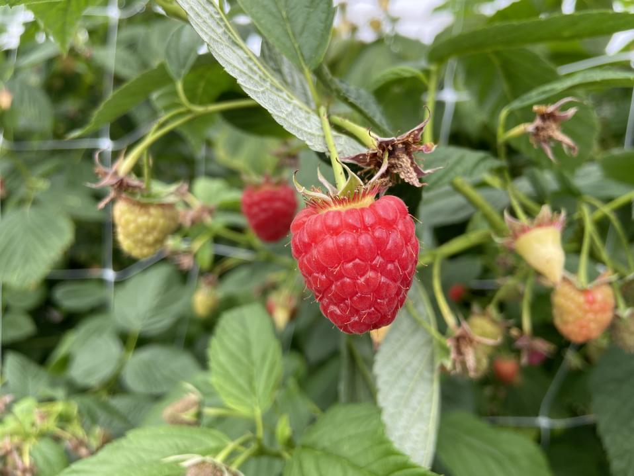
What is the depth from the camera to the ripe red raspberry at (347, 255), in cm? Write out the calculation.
Edges: (362, 194), (362, 334)
Real size parallel to the image plane ~ 2.3 cm
Size in the image = 334 - 194 = 140 px
Focal length ~ 490 px
Distance from the camera = focal length * real size / size in the image = 490 * 2.3 / 140 = 8.1 cm
